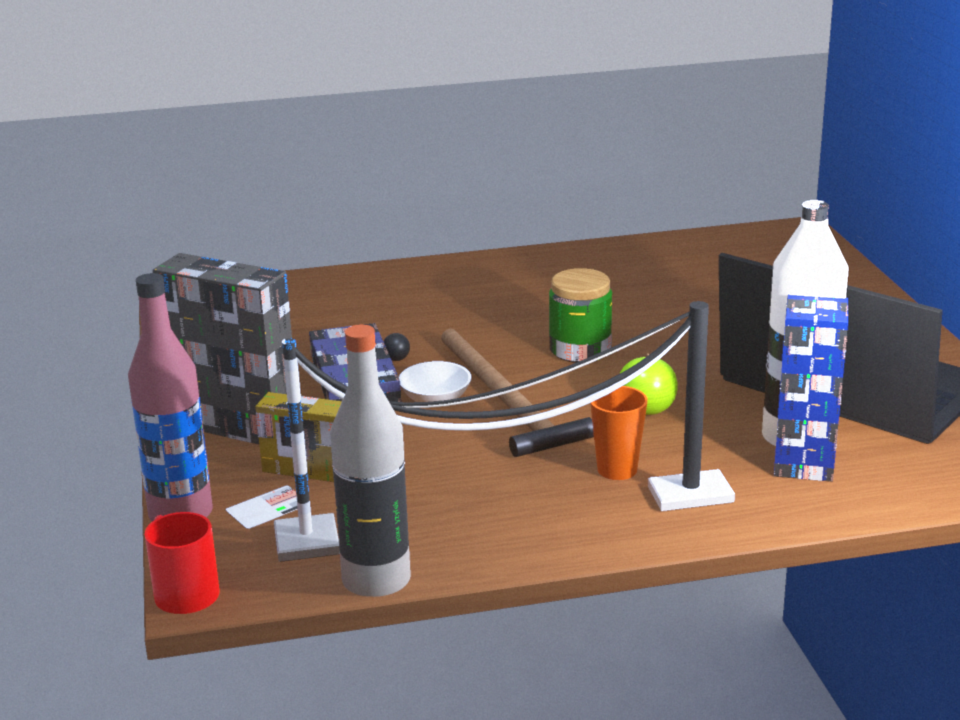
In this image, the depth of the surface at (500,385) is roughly 201 cm.
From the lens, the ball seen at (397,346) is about 211 cm away.
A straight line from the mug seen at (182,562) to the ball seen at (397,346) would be 61 cm long.
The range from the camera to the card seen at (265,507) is 180 cm.
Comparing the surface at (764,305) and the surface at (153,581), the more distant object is the surface at (764,305).
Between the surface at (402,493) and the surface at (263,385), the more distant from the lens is the surface at (263,385).
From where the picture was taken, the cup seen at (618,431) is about 180 cm away.
